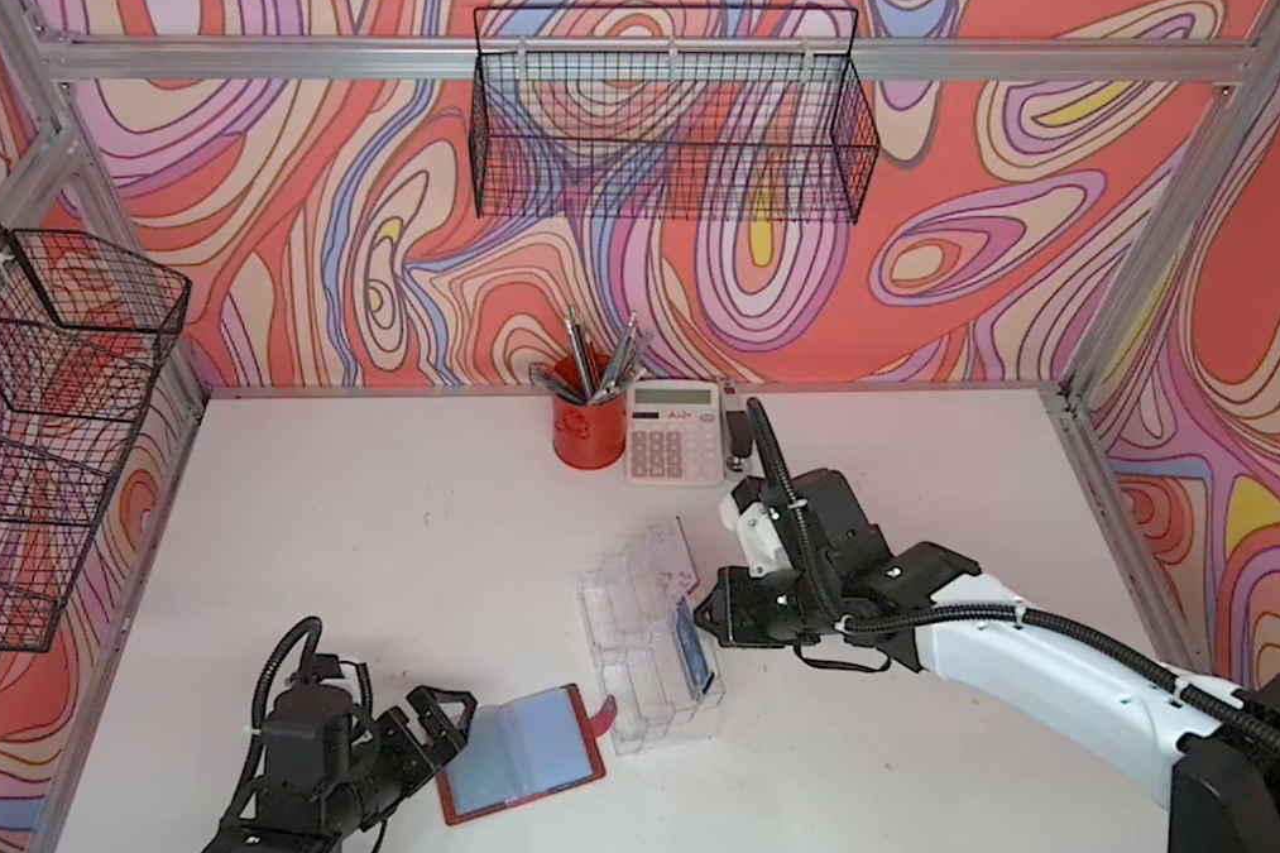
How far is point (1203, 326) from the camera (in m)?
1.06
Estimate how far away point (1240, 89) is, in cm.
94.4
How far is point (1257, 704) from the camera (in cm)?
47.2
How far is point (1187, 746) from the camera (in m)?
0.47
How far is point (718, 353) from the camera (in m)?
1.26
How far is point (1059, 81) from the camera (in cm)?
97.7
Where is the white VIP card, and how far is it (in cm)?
(645, 536), 97.7 cm
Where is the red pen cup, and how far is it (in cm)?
(586, 436), 111.5 cm
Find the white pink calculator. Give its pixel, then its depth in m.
(675, 426), 1.177 m
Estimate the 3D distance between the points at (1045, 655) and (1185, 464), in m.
0.66
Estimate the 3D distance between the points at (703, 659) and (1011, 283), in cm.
67.2
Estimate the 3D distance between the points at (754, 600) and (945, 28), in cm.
62.4
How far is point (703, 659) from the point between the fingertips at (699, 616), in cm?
4.1
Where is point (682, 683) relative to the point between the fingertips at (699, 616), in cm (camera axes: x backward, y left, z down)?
-2.6, 1.3, 6.9
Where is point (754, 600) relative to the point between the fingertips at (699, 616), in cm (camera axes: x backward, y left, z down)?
10.3, -3.5, -2.8
